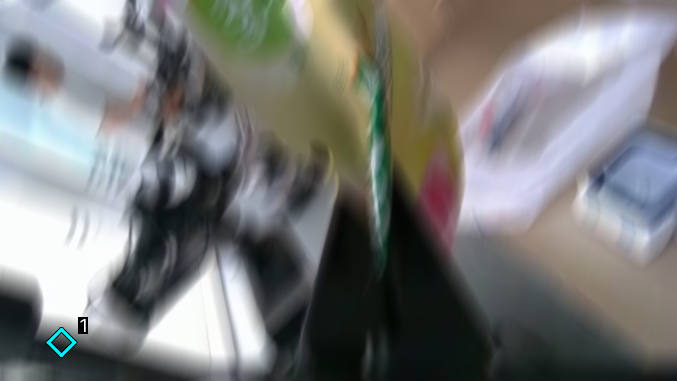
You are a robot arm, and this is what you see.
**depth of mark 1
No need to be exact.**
approximately 14 in

